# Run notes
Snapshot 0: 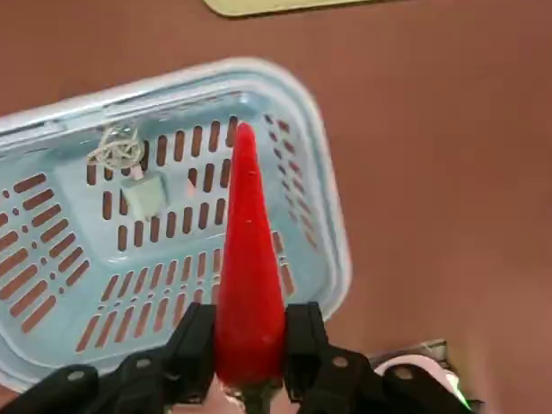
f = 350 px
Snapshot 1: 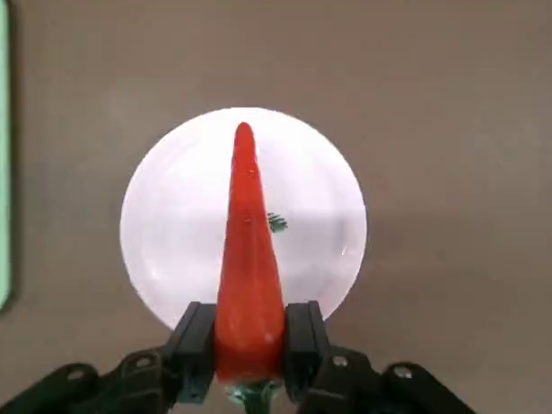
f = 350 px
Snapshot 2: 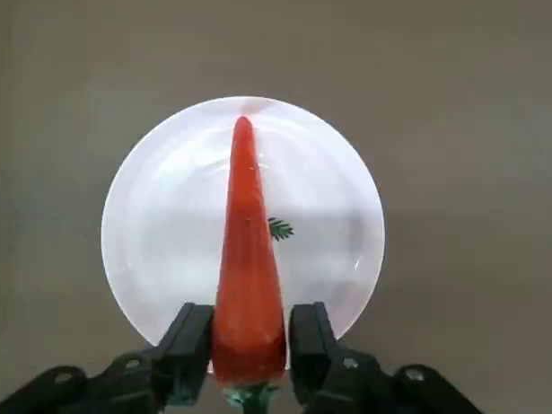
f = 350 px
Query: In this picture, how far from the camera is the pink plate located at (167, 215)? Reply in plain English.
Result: Along the camera's viewing axis, the pink plate located at (167, 215) is 23.2 centimeters out.
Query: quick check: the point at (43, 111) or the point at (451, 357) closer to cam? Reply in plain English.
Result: Of the point at (451, 357) and the point at (43, 111), the one nearer the lens is the point at (43, 111).
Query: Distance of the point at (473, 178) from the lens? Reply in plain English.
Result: The distance between the lens and the point at (473, 178) is 25.8 centimeters.
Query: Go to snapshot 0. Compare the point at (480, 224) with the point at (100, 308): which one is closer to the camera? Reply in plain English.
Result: In the depth comparison of the point at (480, 224) and the point at (100, 308), the closer one is the point at (100, 308).
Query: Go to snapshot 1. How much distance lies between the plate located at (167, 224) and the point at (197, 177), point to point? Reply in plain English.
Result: distance from the plate located at (167, 224) to the point at (197, 177) is roughly 4.2 centimeters
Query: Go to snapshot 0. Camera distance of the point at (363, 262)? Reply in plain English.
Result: Along the camera's viewing axis, the point at (363, 262) is 50.4 centimeters out.
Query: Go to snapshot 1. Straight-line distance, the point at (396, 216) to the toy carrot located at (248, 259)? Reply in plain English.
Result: A straight line from the point at (396, 216) to the toy carrot located at (248, 259) would be 18.9 centimeters long.
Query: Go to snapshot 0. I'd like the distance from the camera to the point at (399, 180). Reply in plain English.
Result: The depth of the point at (399, 180) is 46.5 centimeters.
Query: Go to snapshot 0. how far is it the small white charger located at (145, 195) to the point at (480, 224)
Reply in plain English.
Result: The point at (480, 224) lies at a distance from the small white charger located at (145, 195) of about 46.3 centimeters.
